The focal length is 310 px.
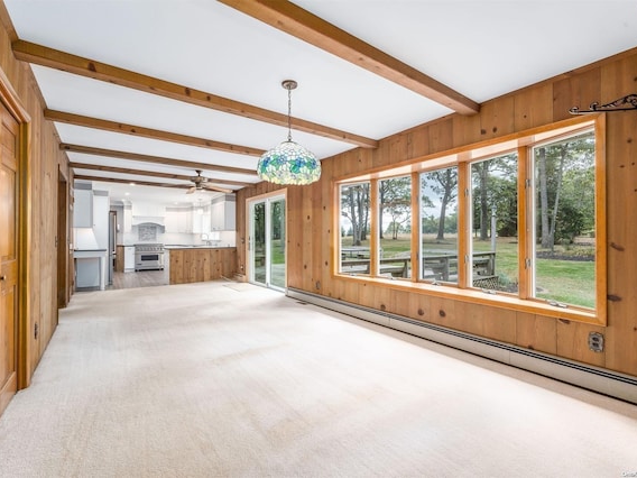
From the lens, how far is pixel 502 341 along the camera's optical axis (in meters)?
3.01

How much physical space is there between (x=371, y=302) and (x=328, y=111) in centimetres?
258

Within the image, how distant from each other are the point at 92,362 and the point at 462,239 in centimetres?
401

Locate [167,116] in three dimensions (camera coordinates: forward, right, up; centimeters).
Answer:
(343, -173, 140)

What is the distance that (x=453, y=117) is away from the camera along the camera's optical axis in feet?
11.3

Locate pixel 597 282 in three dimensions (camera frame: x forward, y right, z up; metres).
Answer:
(2.50, 2.14, -0.33)

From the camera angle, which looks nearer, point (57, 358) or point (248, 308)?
point (57, 358)

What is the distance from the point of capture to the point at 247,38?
2.08 metres

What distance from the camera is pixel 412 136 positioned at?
390 centimetres

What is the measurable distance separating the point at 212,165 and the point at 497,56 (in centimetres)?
471

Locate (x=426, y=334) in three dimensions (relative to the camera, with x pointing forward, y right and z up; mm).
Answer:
(3642, 1238, -1109)

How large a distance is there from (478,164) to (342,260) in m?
2.41

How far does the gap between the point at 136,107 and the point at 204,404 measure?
9.78ft

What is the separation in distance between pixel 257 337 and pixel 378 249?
2.20 metres

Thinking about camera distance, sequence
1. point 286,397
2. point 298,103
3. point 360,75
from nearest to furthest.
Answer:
point 286,397 → point 360,75 → point 298,103

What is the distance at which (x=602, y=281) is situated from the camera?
2.45 meters

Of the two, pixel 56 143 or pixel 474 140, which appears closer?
pixel 474 140

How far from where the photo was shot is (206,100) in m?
2.85

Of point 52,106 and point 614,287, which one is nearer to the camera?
point 614,287

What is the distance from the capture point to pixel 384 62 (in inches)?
89.2

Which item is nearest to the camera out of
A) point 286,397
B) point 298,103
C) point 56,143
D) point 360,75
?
point 286,397

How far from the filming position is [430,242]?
407cm

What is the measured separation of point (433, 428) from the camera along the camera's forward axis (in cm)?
193
